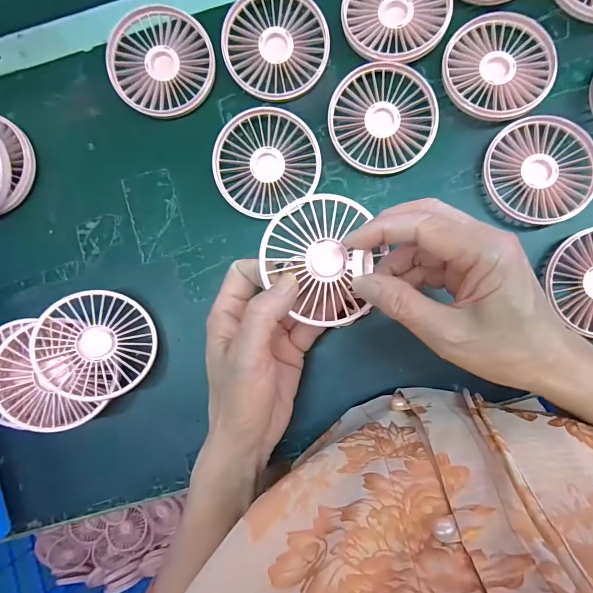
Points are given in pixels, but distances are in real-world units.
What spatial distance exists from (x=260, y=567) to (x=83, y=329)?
224mm

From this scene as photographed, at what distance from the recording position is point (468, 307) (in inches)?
8.19

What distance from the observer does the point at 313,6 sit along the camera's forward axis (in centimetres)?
33.1

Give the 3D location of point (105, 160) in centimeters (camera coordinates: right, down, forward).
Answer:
(-16.7, -11.9, 36.0)

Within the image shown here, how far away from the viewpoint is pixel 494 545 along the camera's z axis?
16.6cm

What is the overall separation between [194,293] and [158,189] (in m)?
0.097

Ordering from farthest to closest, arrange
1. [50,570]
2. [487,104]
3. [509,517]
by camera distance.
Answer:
[50,570] > [487,104] > [509,517]

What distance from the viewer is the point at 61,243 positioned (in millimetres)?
359

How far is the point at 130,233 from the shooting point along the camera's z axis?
1.165ft

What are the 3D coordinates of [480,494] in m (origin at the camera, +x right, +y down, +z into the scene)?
(0.091, 0.097, 0.185)

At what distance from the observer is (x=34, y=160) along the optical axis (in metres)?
0.365

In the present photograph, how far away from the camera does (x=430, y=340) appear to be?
0.216 metres

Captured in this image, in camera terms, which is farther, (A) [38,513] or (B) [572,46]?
(A) [38,513]

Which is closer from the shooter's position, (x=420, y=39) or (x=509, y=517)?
(x=509, y=517)

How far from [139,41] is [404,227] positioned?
296 mm

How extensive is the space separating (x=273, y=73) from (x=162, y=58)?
0.095 m

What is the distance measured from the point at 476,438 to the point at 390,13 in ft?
1.103

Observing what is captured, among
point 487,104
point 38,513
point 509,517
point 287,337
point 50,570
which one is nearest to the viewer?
point 509,517

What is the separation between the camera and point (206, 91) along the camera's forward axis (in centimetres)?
34.6

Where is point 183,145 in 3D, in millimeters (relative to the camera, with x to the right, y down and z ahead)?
(-97, -131, 351)

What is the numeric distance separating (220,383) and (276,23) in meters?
0.302

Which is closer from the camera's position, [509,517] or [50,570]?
[509,517]

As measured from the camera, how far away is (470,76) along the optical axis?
1.037ft
